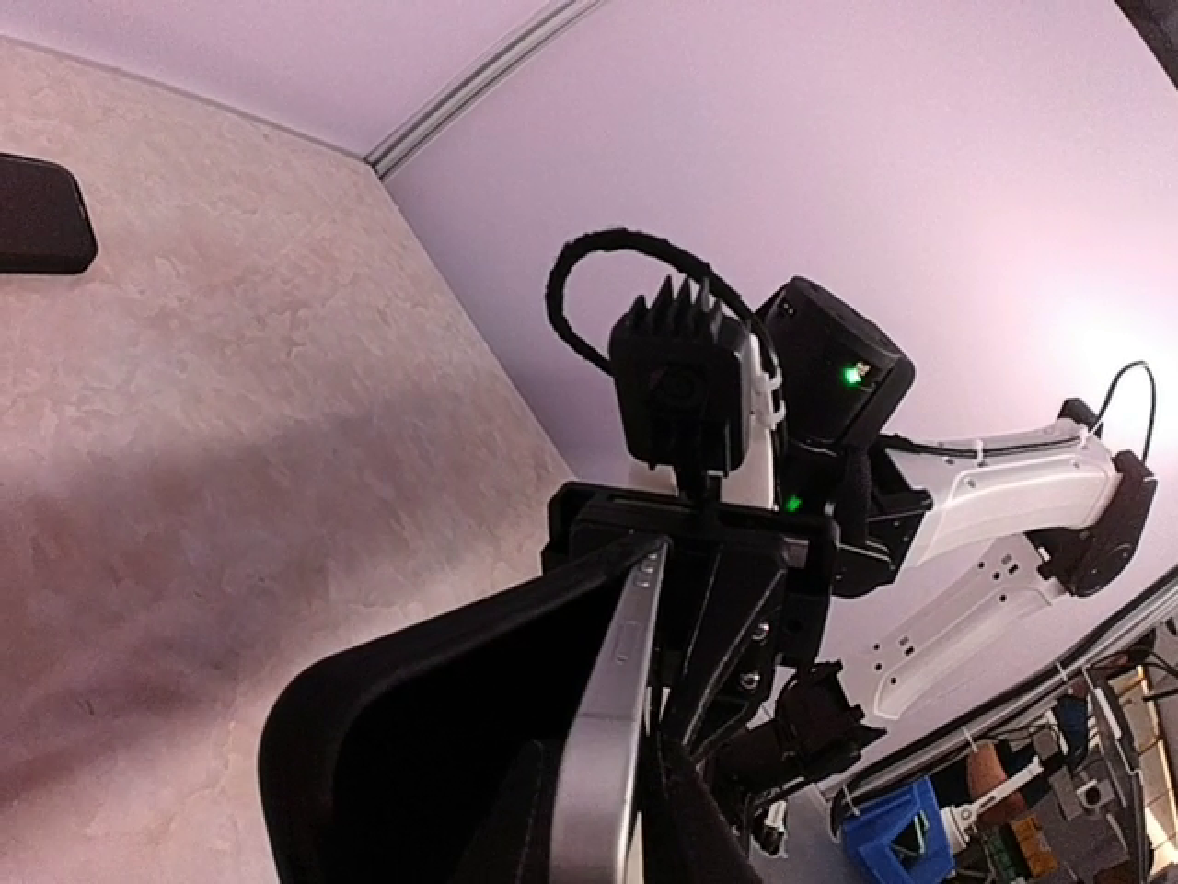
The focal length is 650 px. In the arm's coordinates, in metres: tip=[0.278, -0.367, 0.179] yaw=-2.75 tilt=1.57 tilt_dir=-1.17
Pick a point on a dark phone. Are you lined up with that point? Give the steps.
Dark phone: at (46, 234)
Where the gripper would land, going straight down: below the picture
Offset right in the picture ≈ -0.223 m
Offset up in the picture ≈ 0.180 m
Picture right, in the arm's axes = (cos(yaw), sin(yaw)) = (cos(-2.75), sin(-2.75)) = (-0.924, -0.382)
Picture up, in the arm's axes = (-sin(yaw), cos(yaw)) = (0.382, -0.924)
Move = offset right · picture right + offset up · picture up = -0.223 · (-0.924, -0.382) + 0.180 · (0.382, -0.924) = (0.275, -0.081) m
New position = tip + move = (0.278, -0.367) + (0.275, -0.081) = (0.553, -0.448) m
Length of the move = √(0.275² + (-0.081)²) = 0.287 m
Lined up (within 0.02 m)? 0.287 ≥ 0.02, so no
